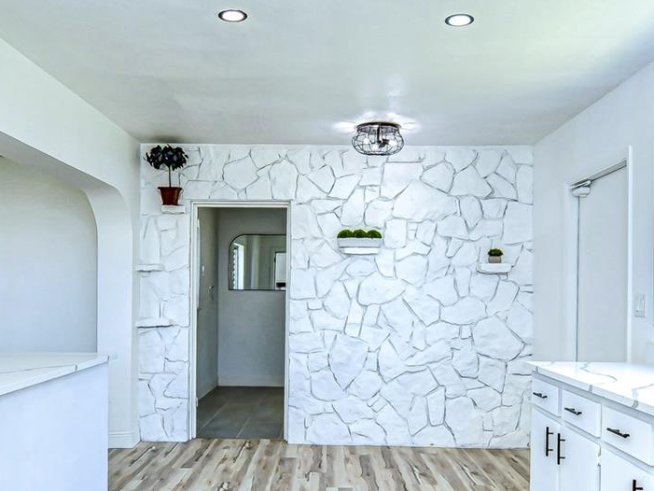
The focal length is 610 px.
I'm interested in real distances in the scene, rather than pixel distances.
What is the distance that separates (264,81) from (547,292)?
2.71m

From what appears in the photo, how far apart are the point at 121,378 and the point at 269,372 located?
316 cm

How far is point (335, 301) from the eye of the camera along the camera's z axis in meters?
5.03

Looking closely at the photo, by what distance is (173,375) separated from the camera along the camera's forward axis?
4.99 metres

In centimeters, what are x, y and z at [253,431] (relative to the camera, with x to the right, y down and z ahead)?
(-66, 167, 534)

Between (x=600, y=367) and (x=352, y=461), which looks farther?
(x=352, y=461)

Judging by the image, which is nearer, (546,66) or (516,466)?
(546,66)

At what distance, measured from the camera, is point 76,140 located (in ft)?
12.4

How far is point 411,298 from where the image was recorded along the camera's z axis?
198 inches

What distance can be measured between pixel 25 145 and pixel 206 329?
4.24 metres

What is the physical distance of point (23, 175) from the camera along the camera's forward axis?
5.43m

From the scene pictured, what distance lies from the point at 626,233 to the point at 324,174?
2382mm

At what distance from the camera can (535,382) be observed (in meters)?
3.03

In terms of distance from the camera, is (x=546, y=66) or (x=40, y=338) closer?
(x=546, y=66)

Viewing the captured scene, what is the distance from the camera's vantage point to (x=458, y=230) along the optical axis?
16.6ft

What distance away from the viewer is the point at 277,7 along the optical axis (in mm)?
2564

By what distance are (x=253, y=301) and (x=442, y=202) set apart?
11.5 feet

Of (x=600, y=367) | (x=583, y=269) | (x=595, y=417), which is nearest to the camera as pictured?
(x=595, y=417)

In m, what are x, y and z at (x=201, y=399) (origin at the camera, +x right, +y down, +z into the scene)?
(-1.41, 1.74, 6.75)

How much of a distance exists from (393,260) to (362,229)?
1.22 feet

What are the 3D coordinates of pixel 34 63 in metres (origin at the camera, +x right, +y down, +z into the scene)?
(-1.53, -0.94, 3.20)

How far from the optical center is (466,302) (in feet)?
16.5

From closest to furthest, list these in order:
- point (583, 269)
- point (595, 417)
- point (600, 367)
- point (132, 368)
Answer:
point (595, 417) < point (600, 367) < point (583, 269) < point (132, 368)
